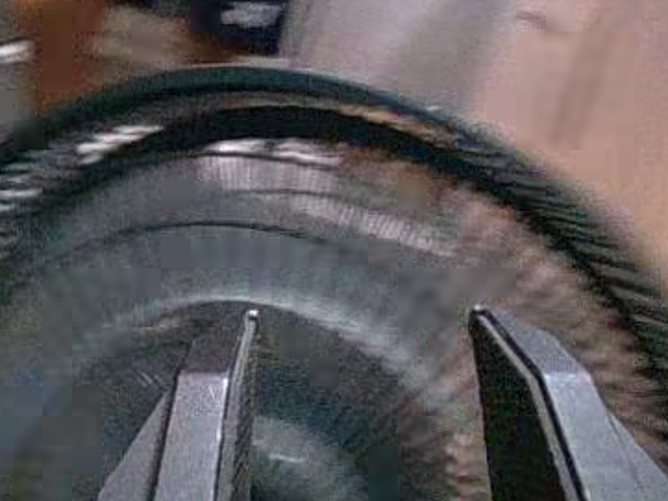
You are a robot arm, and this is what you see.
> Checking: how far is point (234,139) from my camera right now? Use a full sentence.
The range from the camera to point (234,139) is 272mm.
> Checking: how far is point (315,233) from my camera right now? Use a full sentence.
The range from the camera to point (315,233) is 284mm.
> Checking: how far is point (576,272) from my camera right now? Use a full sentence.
The range from the camera to point (576,272) is 277mm.
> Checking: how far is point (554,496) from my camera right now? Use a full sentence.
The range from the camera to point (554,496) is 80mm.
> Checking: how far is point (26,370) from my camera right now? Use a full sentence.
The range from the camera to point (26,370) is 281mm.
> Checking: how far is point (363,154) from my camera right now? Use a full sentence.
The range from the camera to point (363,154) is 277mm.
